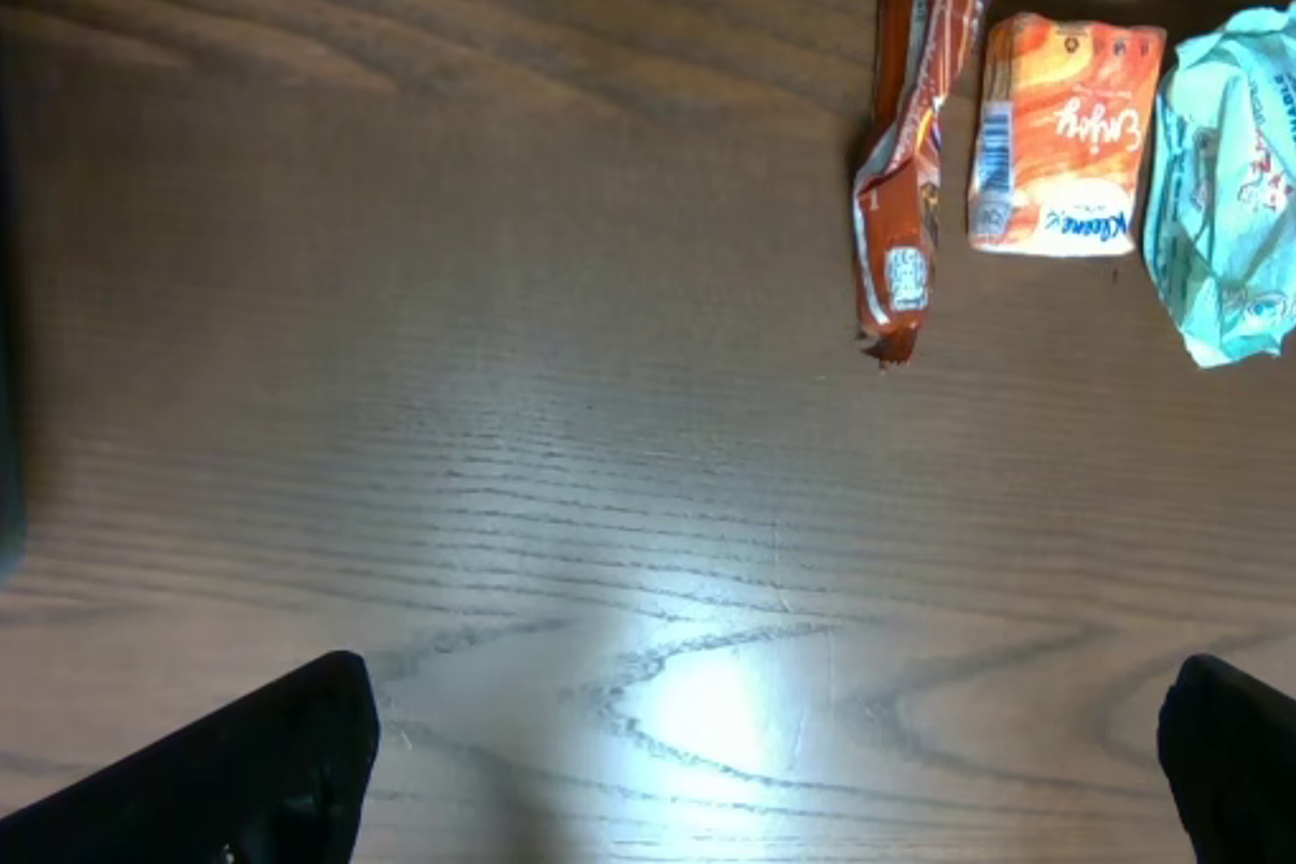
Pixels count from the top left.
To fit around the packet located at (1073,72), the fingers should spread 5.2 centimeters.
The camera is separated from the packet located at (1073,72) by 25.7 centimeters.
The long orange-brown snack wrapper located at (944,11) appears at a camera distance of 24.3 centimeters.
